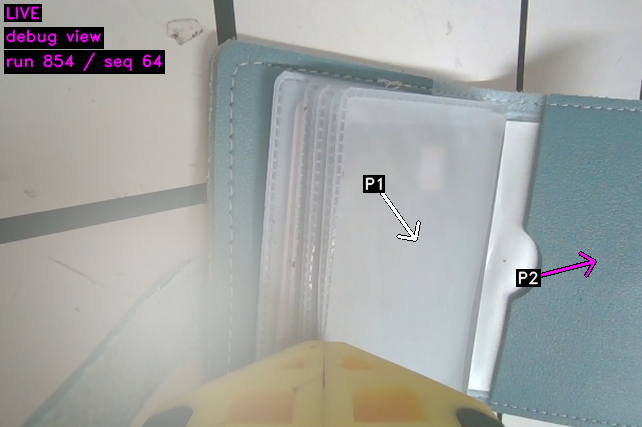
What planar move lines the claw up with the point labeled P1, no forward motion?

0.021m to the right, then 0.025m up

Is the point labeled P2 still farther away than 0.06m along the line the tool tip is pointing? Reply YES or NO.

NO

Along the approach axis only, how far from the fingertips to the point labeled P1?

0.012m

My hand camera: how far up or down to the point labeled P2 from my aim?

0.011m up

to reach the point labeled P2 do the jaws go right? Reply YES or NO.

YES

